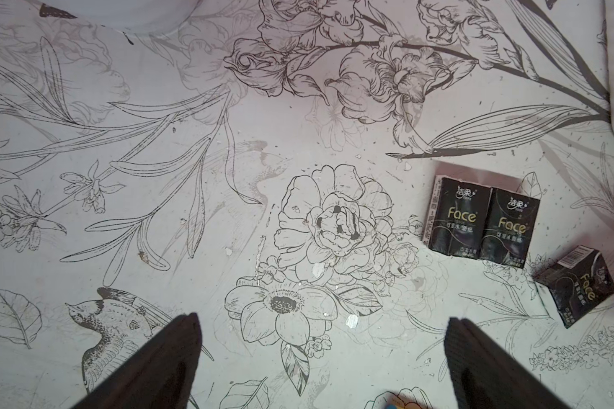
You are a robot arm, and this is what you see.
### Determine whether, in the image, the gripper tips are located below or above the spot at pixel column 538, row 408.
above

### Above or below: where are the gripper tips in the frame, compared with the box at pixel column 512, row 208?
below

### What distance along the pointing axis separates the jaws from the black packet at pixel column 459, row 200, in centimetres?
14.4

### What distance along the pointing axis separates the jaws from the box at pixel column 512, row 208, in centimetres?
14.6

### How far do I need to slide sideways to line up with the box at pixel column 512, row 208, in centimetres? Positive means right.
16.3

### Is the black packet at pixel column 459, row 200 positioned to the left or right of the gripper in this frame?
right

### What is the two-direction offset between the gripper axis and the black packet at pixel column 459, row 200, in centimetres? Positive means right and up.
[11.4, -4.0]

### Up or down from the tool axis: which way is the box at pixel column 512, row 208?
down

